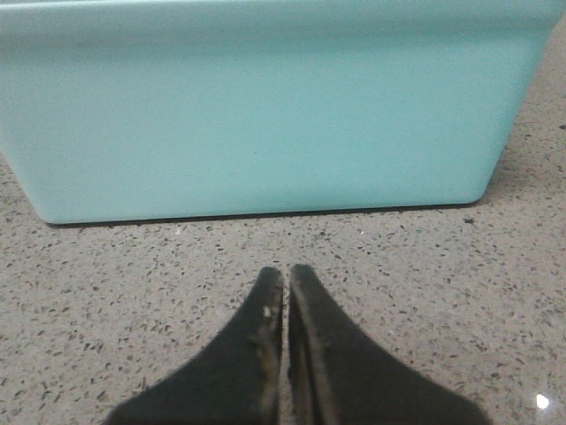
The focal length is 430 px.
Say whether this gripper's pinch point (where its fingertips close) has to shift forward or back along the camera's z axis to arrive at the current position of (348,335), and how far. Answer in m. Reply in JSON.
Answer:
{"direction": "back", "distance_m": 0.037}

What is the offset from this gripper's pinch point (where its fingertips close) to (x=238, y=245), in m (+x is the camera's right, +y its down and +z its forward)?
(-0.021, -0.009, 0.086)

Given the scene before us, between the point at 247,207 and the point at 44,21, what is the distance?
0.358ft

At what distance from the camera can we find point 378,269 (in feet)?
0.618

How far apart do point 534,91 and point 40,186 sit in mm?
339

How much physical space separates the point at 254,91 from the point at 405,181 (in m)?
0.084

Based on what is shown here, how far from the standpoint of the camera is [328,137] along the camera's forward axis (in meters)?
0.186

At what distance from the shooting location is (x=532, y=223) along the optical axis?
210 mm

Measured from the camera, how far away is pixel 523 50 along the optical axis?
16.5 centimetres

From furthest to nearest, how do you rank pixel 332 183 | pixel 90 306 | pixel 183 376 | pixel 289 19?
1. pixel 332 183
2. pixel 90 306
3. pixel 289 19
4. pixel 183 376

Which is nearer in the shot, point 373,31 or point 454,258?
point 373,31

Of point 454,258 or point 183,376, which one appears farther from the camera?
point 454,258

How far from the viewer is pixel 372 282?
0.183m

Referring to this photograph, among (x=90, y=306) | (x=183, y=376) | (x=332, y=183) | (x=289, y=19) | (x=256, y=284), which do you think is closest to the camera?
(x=183, y=376)

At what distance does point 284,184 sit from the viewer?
0.662 ft

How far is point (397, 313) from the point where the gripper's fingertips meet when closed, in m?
0.071

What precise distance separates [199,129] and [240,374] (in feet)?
0.433

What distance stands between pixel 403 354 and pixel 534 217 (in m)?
0.108

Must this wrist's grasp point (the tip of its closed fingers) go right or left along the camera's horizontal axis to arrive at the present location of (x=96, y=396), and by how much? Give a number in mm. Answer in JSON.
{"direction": "left", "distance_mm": 61}

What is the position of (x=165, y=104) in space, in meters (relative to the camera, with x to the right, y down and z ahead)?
(-0.046, -0.036, 0.172)

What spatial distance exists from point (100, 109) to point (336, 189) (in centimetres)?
10.7

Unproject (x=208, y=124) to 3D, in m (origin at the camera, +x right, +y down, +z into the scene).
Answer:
(-0.031, -0.029, 0.179)

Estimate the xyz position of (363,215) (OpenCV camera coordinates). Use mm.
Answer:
(40, 10, 217)

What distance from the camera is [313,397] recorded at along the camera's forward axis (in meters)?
0.071

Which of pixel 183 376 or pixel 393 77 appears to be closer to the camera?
pixel 183 376

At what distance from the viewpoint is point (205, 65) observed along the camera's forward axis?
0.163m

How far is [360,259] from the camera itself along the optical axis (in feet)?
0.634
